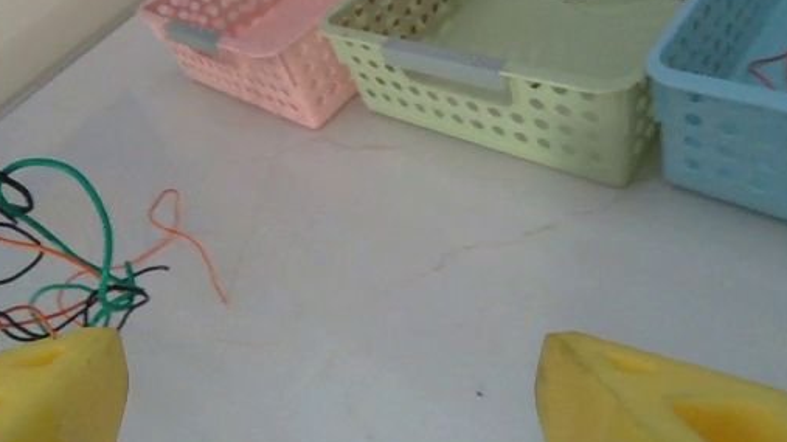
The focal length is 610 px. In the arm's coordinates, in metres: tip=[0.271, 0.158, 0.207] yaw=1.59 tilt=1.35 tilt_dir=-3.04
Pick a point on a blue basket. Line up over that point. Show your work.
Blue basket: pixel (741, 141)
Going straight down, the gripper lands: below the image
Gap right in the image ≈ 0.142 m
Gap up in the image ≈ 0.154 m
Image right, in the arm's axes = (cos(yaw), sin(yaw)) = (cos(1.59), sin(1.59)) = (-0.019, 1.000)
Image up, in the arm's axes = (-sin(yaw), cos(yaw)) = (-1.000, -0.019)
Move = gap right × image right + gap up × image up = 0.142 × (-0.019, 1.000) + 0.154 × (-1.000, -0.019) = (-0.157, 0.139) m
Goal = tip + move = (0.271, 0.158) + (-0.157, 0.139) = (0.114, 0.297) m
Distance to move = √((-0.157)² + 0.139²) = 0.210 m
Lined up to begin with (within 0.02 m)? 0.210 ≥ 0.02, so no
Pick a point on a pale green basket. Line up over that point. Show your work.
Pale green basket: pixel (523, 72)
Going straight down, the gripper lands: below the image
Gap right in the image ≈ 0.064 m
Gap up in the image ≈ 0.206 m
Image right, in the arm's axes = (cos(yaw), sin(yaw)) = (cos(1.59), sin(1.59)) = (-0.019, 1.000)
Image up, in the arm's axes = (-sin(yaw), cos(yaw)) = (-1.000, -0.019)
Move = gap right × image right + gap up × image up = 0.064 × (-0.019, 1.000) + 0.206 × (-1.000, -0.019) = (-0.207, 0.060) m
Goal = tip + move = (0.271, 0.158) + (-0.207, 0.060) = (0.064, 0.218) m
Distance to move = √((-0.207)² + 0.060²) = 0.216 m
Lined up to begin with (within 0.02 m)? 0.216 ≥ 0.02, so no
